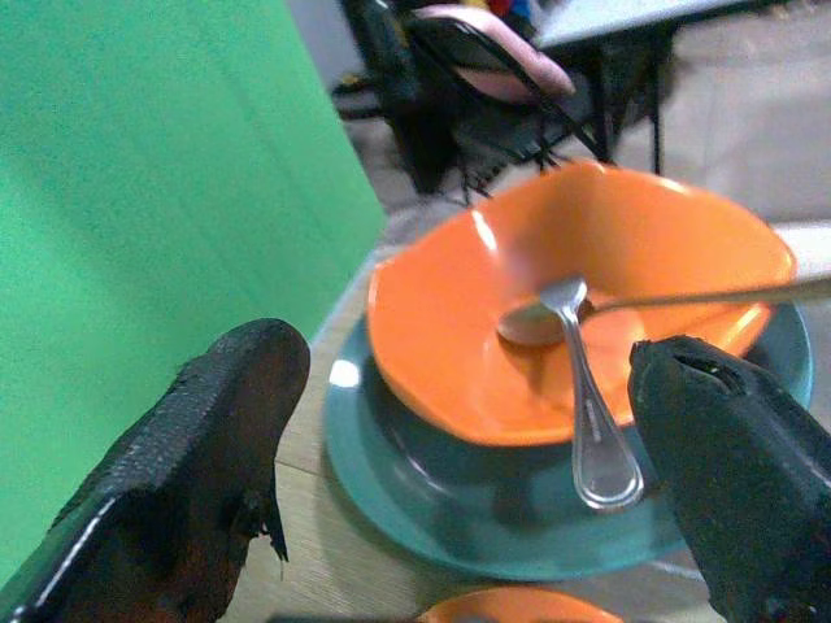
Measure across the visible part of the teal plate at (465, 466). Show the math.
Real size ≈ 17.2 cm
Edges: (325, 411), (671, 549)
Apparent size = √((671 - 325)² + (549 - 411)²) = 373 px
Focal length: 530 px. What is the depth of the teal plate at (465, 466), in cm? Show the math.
Distance = focal length × real size / apparent size = 530 × 17.2 / 373 = 24.4 cm
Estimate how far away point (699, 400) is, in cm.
7.8
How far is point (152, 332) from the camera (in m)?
0.284
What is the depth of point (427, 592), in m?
0.222
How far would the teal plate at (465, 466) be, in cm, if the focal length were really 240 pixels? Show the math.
Distance = focal length × real size / apparent size = 240 × 17.2 / 373 = 11.1 cm
